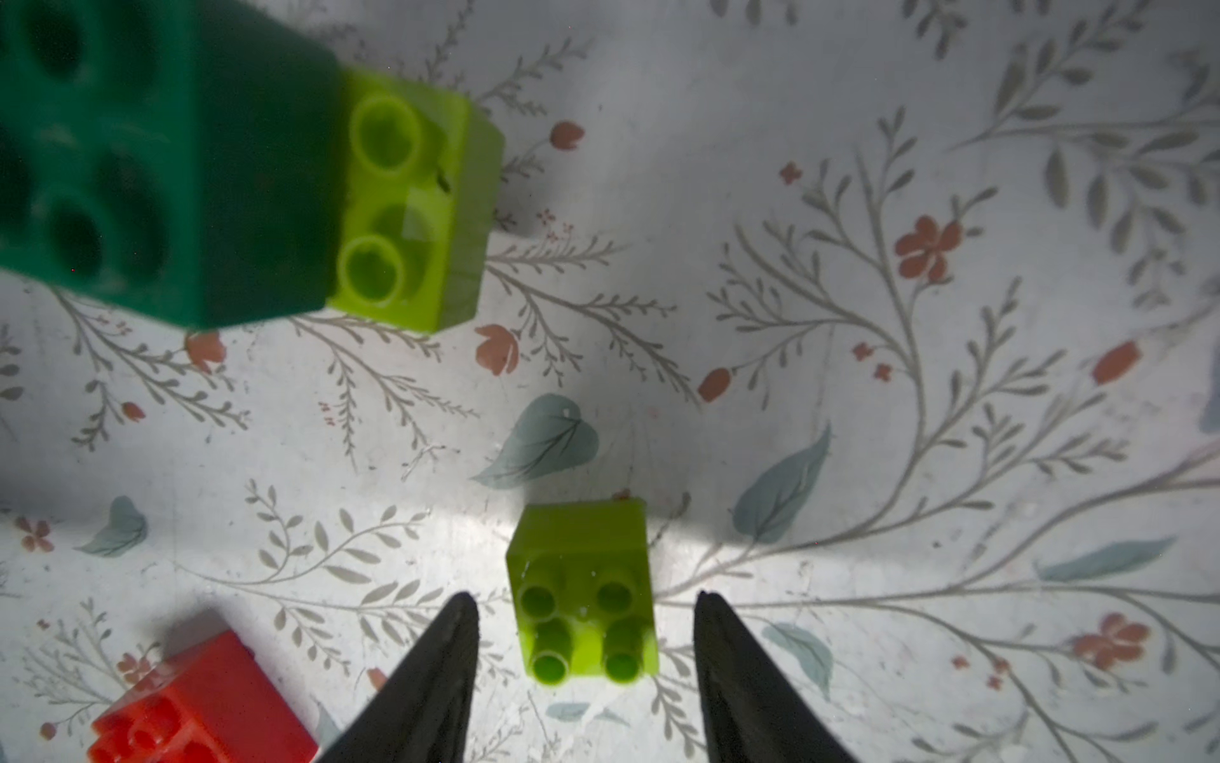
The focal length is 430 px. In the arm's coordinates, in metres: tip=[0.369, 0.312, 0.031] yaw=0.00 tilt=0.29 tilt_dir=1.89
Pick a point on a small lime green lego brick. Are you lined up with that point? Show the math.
Small lime green lego brick: pixel (580, 581)
Spot straight below the gripper: (593, 618)
Gap right in the image ~ -0.003 m
Gap up in the image ~ 0.010 m
Image right, in the arm's axes = (cos(yaw), sin(yaw)) = (cos(0.00), sin(0.00)) = (1.000, 0.000)
Image up, in the arm's axes = (-sin(yaw), cos(yaw)) = (0.000, 1.000)
Move = gap right * image right + gap up * image up = -0.003 * (1.000, 0.000) + 0.010 * (0.000, 1.000) = (-0.003, 0.010) m
Goal = tip + move = (0.369, 0.312) + (-0.003, 0.010) = (0.366, 0.322) m
Length of the move = sqrt((-0.003)**2 + 0.010**2) = 0.010 m
Lined up (within 0.02 m)? 0.010 < 0.02, so yes
